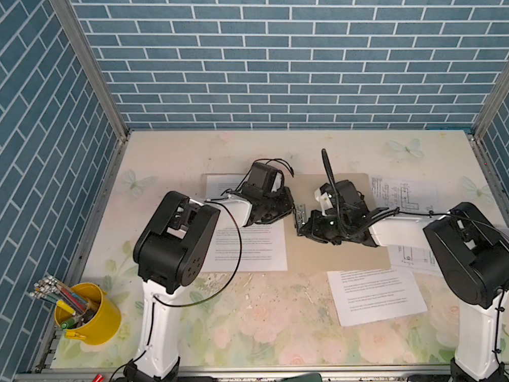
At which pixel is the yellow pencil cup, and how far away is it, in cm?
(86, 314), 73.2 cm
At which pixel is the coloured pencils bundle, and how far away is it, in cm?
(71, 308), 75.6 cm
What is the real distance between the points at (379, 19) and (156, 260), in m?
0.802
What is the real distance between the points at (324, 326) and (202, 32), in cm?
80.2
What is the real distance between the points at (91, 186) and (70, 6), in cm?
48.8
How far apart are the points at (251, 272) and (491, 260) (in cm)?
56.1
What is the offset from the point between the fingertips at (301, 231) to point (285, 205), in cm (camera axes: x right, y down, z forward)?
-4.3, -7.5, -4.5
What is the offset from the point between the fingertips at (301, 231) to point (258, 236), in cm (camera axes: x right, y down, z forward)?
-11.4, 1.1, -0.6
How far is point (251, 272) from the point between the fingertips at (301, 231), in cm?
16.8
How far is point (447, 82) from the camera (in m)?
1.142
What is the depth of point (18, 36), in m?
0.796
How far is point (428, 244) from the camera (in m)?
0.567
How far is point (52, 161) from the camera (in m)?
0.896
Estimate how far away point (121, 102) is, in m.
1.196
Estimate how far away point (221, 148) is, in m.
1.205
